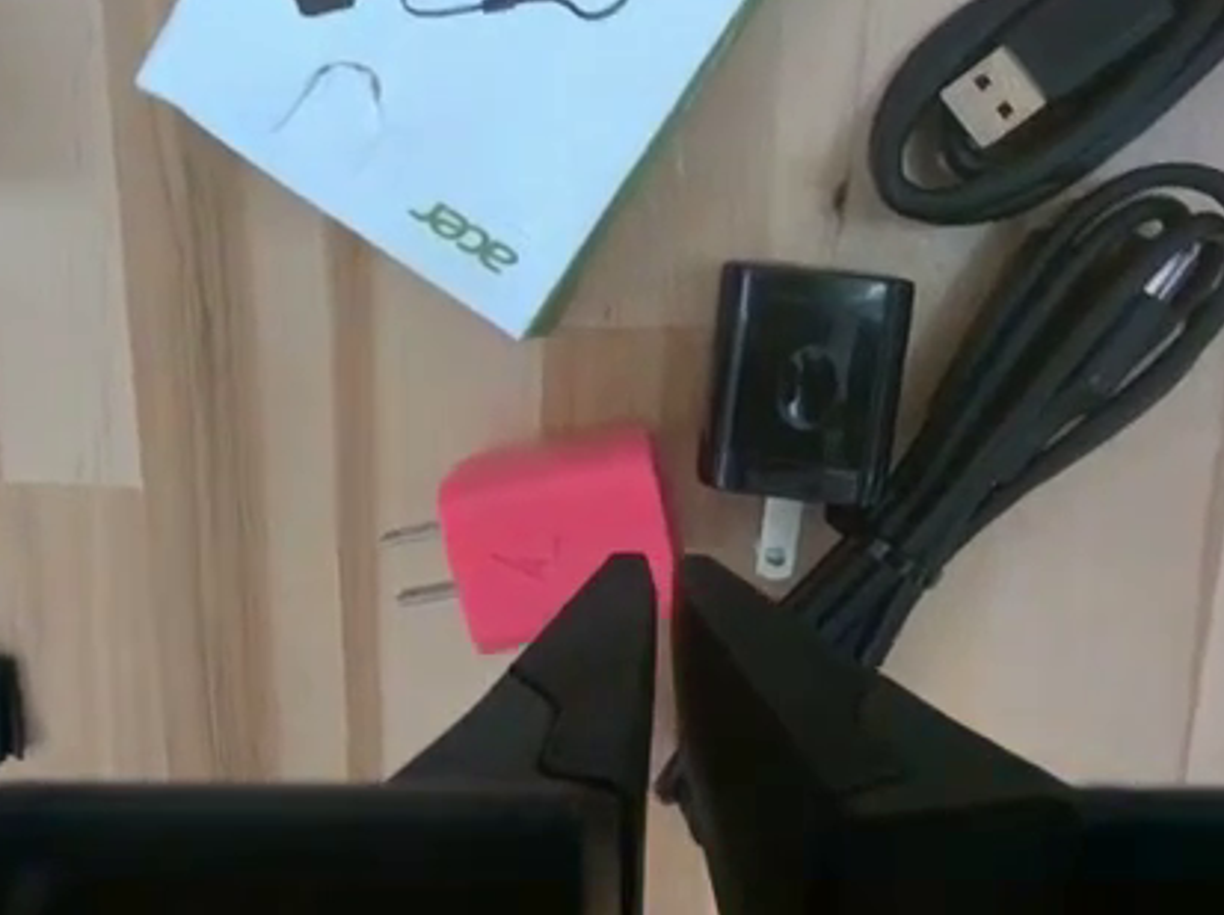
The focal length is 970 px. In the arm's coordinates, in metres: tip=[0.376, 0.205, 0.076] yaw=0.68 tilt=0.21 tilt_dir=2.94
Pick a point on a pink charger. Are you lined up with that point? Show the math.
Pink charger: at (543, 543)
Spot straight below the gripper: (680, 456)
Error right in the image ≈ -0.023 m
Error up in the image ≈ -0.013 m
Image right, in the arm's axes = (cos(yaw), sin(yaw)) = (cos(0.68), sin(0.68)) = (0.778, 0.629)
Image up, in the arm's axes = (-sin(yaw), cos(yaw)) = (-0.629, 0.778)
Move = error right × image right + error up × image up = -0.023 × (0.778, 0.629) + (-0.013) × (-0.629, 0.778) = (-0.010, -0.025) m
New position = tip + move = (0.376, 0.205) + (-0.010, -0.025) = (0.366, 0.180) m
Length of the move = √((-0.010)² + (-0.025)²) = 0.027 m
Lined up (within 0.02 m)? 0.027 ≥ 0.02, so no
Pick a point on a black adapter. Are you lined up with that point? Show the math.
Black adapter: at (804, 386)
Spot straight below the gripper: (680, 456)
Error right in the image ≈ 0.020 m
Error up in the image ≈ 0.015 m
Image right, in the arm's axes = (cos(yaw), sin(yaw)) = (cos(0.68), sin(0.68)) = (0.778, 0.629)
Image up, in the arm's axes = (-sin(yaw), cos(yaw)) = (-0.629, 0.778)
Move = error right × image right + error up × image up = 0.020 × (0.778, 0.629) + 0.015 × (-0.629, 0.778) = (0.006, 0.024) m
New position = tip + move = (0.376, 0.205) + (0.006, 0.024) = (0.382, 0.229) m
Length of the move = √(0.006² + 0.024²) = 0.025 m
Lined up (within 0.02 m)? 0.025 ≥ 0.02, so no
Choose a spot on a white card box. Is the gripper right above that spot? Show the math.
White card box: at (481, 63)
Spot straight below the gripper: (680, 456)
Error right in the image ≈ -0.036 m
Error up in the image ≈ 0.068 m
Image right, in the arm's axes = (cos(yaw), sin(yaw)) = (cos(0.68), sin(0.68)) = (0.778, 0.629)
Image up, in the arm's axes = (-sin(yaw), cos(yaw)) = (-0.629, 0.778)
Move = error right × image right + error up × image up = -0.036 × (0.778, 0.629) + 0.068 × (-0.629, 0.778) = (-0.071, 0.030) m
New position = tip + move = (0.376, 0.205) + (-0.071, 0.030) = (0.305, 0.235) m
Length of the move = √((-0.071)² + 0.030²) = 0.077 m
Lined up (within 0.02 m)? 0.077 ≥ 0.02, so no
